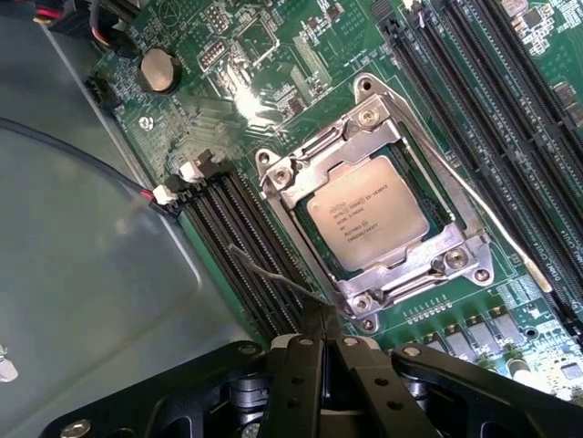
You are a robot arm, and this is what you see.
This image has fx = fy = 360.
Horizontally in the image, is the small square silver-topped cpu at (367, 214) on the left or the right of the green motherboard at (270, 67)?
Right

Does the small square silver-topped cpu at (367, 214) stay within the width that fits between gripper fingers opened to 4 in?
Yes

To bring the green motherboard at (270, 67) over to the small square silver-topped cpu at (367, 214), does the robot need to move it down or up in the image?
Down

